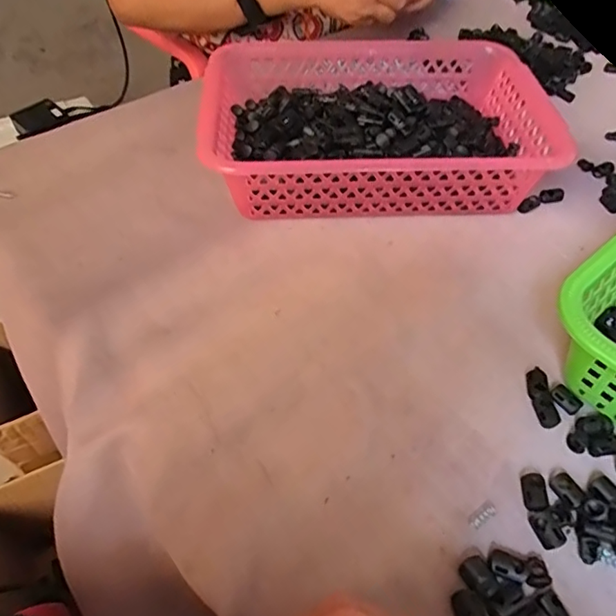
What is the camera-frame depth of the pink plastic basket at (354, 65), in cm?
48.4
